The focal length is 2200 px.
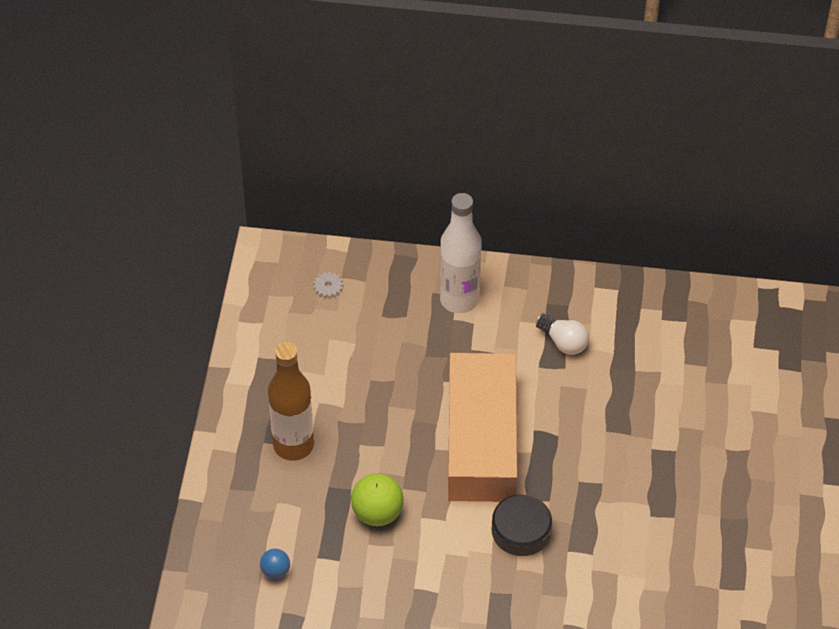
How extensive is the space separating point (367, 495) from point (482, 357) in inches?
11.34

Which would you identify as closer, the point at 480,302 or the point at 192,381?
the point at 480,302

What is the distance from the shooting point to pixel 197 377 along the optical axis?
4092 millimetres

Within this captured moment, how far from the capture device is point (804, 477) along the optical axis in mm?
3167

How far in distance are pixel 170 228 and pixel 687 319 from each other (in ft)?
4.367

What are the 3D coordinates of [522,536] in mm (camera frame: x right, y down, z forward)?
(143, 309, 3067)

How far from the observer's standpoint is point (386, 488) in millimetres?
3075

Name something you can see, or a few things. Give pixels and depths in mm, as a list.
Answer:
- box (482, 427): 3137 mm
- bottle (290, 406): 3071 mm

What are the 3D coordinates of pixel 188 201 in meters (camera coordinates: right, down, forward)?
(-0.455, -0.222, 4.345)

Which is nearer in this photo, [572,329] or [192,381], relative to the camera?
[572,329]

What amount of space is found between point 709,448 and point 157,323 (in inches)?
53.08

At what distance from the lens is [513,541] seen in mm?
3062

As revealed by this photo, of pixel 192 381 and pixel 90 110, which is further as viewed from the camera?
pixel 90 110

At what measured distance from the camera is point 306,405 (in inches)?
121.70

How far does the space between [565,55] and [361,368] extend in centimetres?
55.4

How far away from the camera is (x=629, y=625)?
9.918ft

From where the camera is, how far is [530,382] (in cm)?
326.5

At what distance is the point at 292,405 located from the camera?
3.070m
